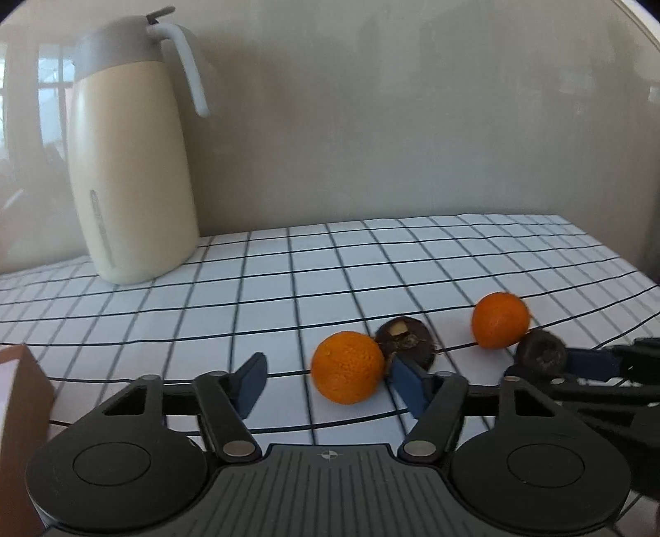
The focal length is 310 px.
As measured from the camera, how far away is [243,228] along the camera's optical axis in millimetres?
381

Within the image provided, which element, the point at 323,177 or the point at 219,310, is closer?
the point at 219,310

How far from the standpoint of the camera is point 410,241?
0.336m

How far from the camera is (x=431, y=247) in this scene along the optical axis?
32.2 centimetres

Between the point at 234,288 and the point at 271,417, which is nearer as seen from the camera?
the point at 271,417

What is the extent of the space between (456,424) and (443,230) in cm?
32.8

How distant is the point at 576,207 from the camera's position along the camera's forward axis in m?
0.444

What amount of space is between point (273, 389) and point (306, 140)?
11.24 inches

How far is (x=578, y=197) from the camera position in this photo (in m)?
0.433

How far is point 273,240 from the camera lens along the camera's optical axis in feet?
1.126

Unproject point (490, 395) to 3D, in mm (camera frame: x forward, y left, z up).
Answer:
(83, -51, -35)

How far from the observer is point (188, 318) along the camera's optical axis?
22.9 cm

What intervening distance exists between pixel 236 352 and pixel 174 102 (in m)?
0.250

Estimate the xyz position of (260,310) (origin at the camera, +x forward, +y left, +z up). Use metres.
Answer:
(0.238, 0.054, -0.021)

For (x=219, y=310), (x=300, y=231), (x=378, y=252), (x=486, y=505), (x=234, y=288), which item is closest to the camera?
(x=486, y=505)

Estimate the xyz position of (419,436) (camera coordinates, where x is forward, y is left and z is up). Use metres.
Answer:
(0.065, -0.022, -0.037)

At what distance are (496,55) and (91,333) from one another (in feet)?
1.907

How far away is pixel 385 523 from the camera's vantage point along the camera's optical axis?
40mm

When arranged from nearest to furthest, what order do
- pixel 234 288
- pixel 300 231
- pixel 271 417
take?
pixel 271 417 < pixel 234 288 < pixel 300 231

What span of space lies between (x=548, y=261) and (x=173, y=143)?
1.404 feet

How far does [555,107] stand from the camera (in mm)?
338

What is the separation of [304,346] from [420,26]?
0.395m

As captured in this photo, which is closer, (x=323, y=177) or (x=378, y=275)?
(x=378, y=275)
